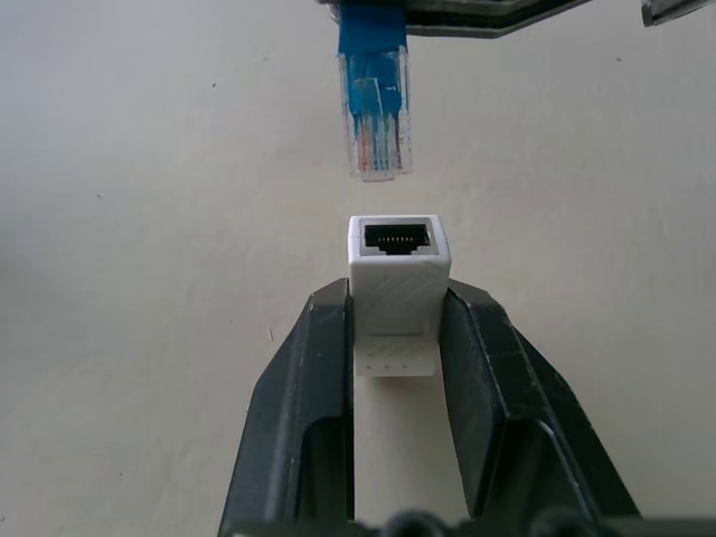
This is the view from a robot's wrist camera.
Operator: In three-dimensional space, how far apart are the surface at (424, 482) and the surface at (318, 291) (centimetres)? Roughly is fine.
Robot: 4 cm
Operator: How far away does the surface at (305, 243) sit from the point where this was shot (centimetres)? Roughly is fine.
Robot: 12 cm
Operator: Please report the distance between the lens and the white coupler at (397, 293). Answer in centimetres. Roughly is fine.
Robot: 9 cm
